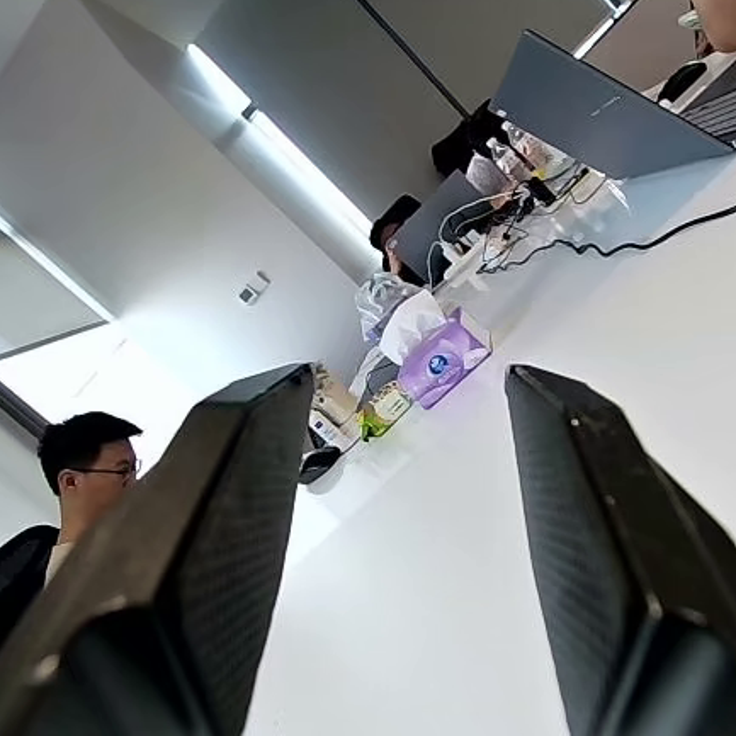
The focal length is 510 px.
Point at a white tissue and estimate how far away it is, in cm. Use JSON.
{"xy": [418, 315], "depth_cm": 69.1}
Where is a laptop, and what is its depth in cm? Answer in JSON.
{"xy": [566, 102], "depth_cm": 60.4}
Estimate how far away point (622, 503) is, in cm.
6.0
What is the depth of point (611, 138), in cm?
63.9
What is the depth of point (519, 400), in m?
0.095
